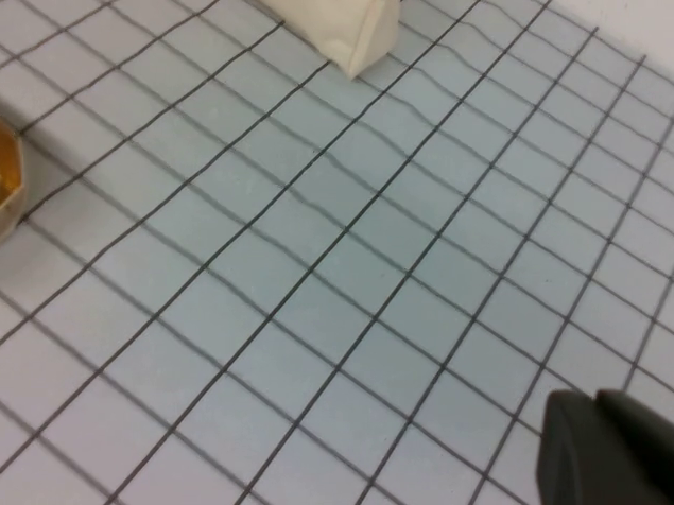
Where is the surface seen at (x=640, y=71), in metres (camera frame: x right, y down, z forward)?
(0.277, -0.166, 0.595)

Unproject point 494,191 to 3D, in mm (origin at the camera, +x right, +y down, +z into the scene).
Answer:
(117, -45, 478)

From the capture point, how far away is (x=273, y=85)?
0.468 meters

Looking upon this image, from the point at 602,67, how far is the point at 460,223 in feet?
0.804

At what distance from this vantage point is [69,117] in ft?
1.339

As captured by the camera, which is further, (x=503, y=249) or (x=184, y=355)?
(x=503, y=249)

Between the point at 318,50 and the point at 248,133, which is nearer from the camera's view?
the point at 248,133

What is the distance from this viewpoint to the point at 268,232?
1.340 feet

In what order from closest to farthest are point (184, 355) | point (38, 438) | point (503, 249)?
point (38, 438) → point (184, 355) → point (503, 249)

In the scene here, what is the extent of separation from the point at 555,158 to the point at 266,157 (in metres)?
0.234

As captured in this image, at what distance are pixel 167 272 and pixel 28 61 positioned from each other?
0.176 metres

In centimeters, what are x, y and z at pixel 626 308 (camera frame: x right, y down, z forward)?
(20.5, 4.0, 45.8)

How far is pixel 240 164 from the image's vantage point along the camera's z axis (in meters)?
0.427

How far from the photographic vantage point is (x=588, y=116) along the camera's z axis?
54.7 centimetres

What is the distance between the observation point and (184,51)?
1.508ft

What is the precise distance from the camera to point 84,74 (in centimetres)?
42.7

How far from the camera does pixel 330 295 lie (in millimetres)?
400

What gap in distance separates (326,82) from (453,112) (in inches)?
4.09

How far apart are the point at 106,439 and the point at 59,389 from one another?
3.6 centimetres

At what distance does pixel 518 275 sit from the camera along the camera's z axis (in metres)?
0.447

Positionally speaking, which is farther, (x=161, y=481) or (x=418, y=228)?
(x=418, y=228)

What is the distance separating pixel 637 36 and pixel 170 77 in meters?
0.437

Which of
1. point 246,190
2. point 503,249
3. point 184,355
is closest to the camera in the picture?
point 184,355
